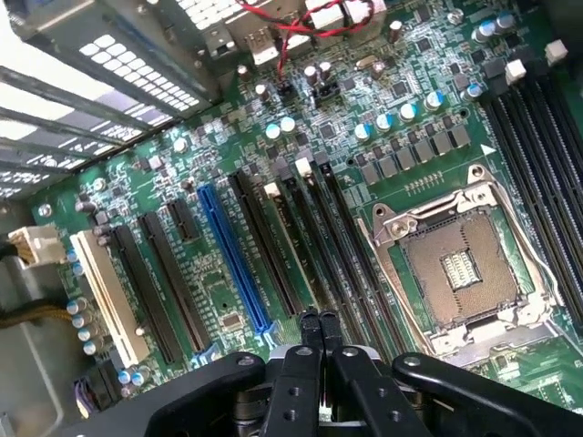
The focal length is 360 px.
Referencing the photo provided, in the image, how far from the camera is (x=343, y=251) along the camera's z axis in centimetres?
20.3

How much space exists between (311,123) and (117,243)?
135 mm

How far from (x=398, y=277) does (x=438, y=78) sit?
4.41 inches

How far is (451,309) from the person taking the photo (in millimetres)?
199

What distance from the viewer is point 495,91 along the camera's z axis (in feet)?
0.574

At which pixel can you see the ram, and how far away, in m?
(299, 260), 0.202 m

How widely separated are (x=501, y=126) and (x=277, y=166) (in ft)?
0.401

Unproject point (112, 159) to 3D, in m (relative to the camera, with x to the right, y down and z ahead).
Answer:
(-0.111, -0.039, 0.221)

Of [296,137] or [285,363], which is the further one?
[296,137]

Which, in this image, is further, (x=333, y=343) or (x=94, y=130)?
(x=94, y=130)

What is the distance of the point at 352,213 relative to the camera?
8.10 inches

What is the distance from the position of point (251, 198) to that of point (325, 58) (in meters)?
0.090

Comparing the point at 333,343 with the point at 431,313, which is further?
the point at 431,313

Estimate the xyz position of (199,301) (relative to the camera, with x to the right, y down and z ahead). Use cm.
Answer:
(-5.6, 4.9, 22.0)

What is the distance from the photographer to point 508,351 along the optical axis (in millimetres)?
199

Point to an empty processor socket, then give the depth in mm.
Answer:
(455, 269), 199 mm

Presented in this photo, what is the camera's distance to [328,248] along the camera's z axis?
0.204 meters

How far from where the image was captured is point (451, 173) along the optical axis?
197 mm

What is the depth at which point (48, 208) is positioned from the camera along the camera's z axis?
0.227 metres
